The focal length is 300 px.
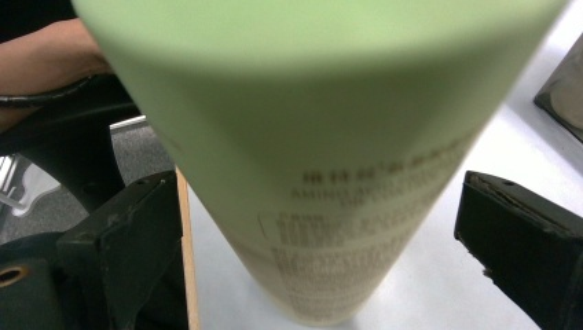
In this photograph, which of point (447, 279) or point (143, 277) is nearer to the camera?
point (143, 277)

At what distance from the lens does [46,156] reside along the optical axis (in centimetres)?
33.9

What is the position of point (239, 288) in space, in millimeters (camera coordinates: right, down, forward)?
(-33, 80, 192)

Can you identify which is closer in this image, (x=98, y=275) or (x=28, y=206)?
(x=98, y=275)

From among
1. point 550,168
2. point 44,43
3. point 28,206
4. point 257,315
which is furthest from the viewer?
point 28,206

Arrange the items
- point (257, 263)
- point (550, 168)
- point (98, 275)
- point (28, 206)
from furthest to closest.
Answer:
point (28, 206)
point (550, 168)
point (257, 263)
point (98, 275)

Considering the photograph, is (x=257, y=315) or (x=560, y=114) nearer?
(x=257, y=315)

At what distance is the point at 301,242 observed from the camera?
0.065m

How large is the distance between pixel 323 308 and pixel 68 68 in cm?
30.6

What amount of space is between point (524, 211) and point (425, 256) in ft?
0.452

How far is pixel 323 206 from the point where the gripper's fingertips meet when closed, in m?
0.059

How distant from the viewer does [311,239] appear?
0.064 meters

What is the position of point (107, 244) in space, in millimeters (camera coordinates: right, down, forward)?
(-37, 16, 60)

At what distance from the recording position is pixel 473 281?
0.597 ft

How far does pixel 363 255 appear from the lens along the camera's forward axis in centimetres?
7.5

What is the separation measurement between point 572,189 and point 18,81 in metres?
0.456

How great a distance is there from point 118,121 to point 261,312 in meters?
0.257

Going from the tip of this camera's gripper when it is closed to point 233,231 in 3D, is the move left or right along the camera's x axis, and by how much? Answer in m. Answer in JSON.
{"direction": "left", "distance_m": 0.024}

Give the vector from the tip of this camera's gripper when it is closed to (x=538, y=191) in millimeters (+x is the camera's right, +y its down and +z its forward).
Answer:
(168, 13, 100)

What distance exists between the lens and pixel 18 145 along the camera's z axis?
0.293 metres

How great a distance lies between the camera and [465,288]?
0.180 metres

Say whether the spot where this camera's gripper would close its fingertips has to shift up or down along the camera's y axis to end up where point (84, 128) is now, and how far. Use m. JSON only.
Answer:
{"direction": "up", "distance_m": 0.044}

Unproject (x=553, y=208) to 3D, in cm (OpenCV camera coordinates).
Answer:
(6.1, 1.0, 6.9)

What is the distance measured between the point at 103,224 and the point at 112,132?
56.64 inches

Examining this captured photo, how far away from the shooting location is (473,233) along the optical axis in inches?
3.23

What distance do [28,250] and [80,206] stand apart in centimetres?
98.6

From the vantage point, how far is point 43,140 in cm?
30.4
